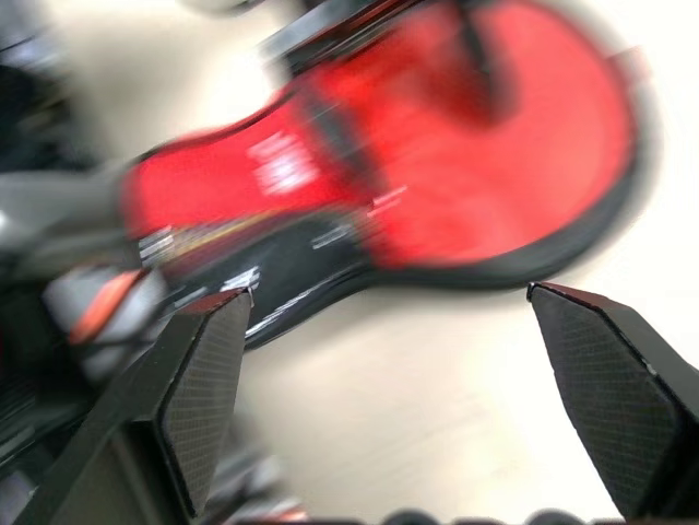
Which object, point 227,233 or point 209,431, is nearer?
point 209,431

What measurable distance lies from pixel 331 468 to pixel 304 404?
1.39 inches

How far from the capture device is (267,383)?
22.2 centimetres

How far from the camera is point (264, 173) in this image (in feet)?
0.75

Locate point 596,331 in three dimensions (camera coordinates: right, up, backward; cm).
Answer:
(4.6, -1.3, -7.8)

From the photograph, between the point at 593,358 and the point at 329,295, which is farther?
the point at 329,295

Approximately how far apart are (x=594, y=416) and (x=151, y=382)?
0.08 m

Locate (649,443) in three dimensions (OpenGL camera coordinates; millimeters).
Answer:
(46, -28, -65)

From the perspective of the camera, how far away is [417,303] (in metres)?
0.23

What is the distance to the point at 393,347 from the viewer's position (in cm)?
22.6

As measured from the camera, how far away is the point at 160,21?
252 mm

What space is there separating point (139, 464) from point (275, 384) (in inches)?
6.52

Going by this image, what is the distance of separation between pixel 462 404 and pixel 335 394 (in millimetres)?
66

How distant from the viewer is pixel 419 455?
22.0 cm

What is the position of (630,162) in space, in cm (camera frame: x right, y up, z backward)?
(15.8, 5.5, -23.4)

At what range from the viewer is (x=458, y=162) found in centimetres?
23.3

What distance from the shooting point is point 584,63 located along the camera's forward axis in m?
0.24

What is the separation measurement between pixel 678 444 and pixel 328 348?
174 mm

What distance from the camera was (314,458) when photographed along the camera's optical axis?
0.719ft

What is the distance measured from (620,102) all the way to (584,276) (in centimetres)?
10.1
